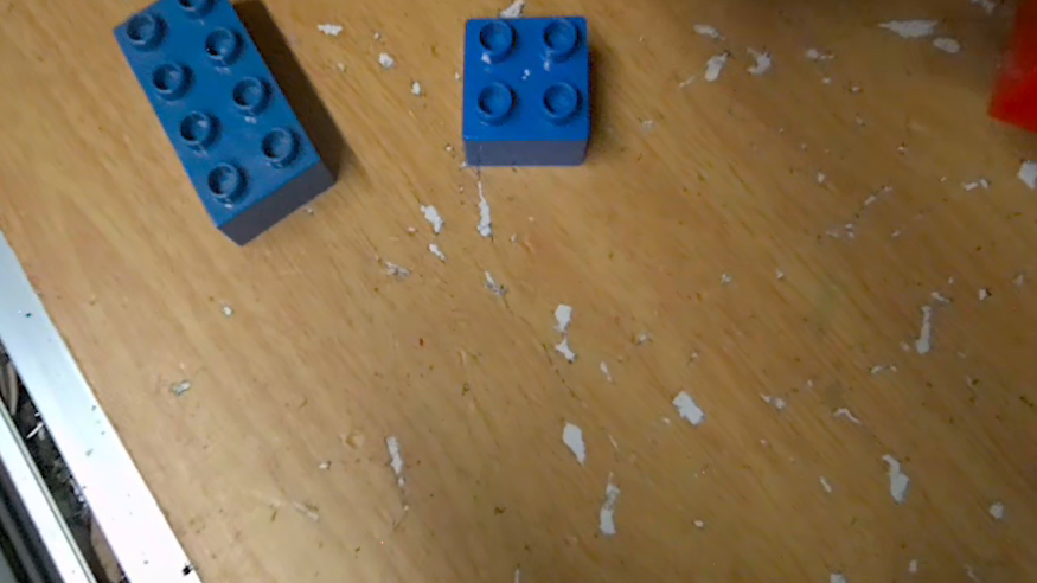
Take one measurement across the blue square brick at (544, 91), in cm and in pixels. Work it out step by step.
Real size ≈ 3.1 cm
Endpoints: (463, 91), (591, 91)
Size in the image = 591 - 463 = 128 px
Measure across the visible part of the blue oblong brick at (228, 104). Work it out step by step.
Real size ≈ 3.1 cm
Endpoints: (170, 139), (274, 78)
Size in the image = sqrt((274 - 170)^2 + (139 - 78)^2) = 121 px
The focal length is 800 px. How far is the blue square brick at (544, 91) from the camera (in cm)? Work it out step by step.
Distance from the camera = focal length * real size / size in the image = 800 * 3.1 / 128 = 19.4 cm
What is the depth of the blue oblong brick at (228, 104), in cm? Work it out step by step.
Distance from the camera = focal length * real size / size in the image = 800 * 3.1 / 121 = 20.5 cm
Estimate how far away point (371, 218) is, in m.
0.218
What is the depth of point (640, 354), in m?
0.203
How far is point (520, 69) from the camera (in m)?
0.201
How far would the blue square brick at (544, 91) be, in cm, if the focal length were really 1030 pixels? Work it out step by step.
Distance from the camera = focal length * real size / size in the image = 1030 * 3.1 / 128 = 24.9 cm
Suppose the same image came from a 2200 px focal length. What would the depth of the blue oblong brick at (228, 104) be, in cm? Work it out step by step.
Distance from the camera = focal length * real size / size in the image = 2200 * 3.1 / 121 = 56.4 cm
